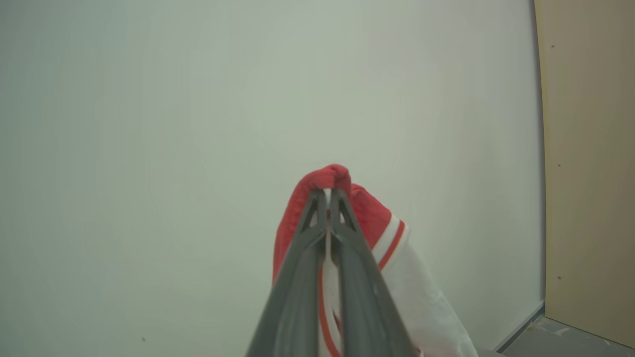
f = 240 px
<question>How far into the scene is the spot at pixel x=191, y=86, counting from the camera (centimetres)?</question>
<answer>~37.1 cm</answer>
<question>Where along the depth axis is the spot at pixel x=138, y=175, counting from the camera (centimetres)?</question>
<answer>~35.4 cm</answer>
<question>Checking: how far is the spot at pixel x=442, y=24 from my camera right now (centimetres)?</question>
<answer>~60.0 cm</answer>
<question>If you measured from the camera, would the spot at pixel x=443, y=163 or the spot at pixel x=239, y=134 be closer?</question>
<answer>The spot at pixel x=239, y=134</answer>
<question>Find the distance between the spot at pixel x=438, y=166 and the camera. Report lengths in centimetres.</question>
<answer>~62.4 cm</answer>
<question>Give me the range from the camera to the spot at pixel x=216, y=164. Report lengths in centimetres.</question>
<answer>~39.9 cm</answer>
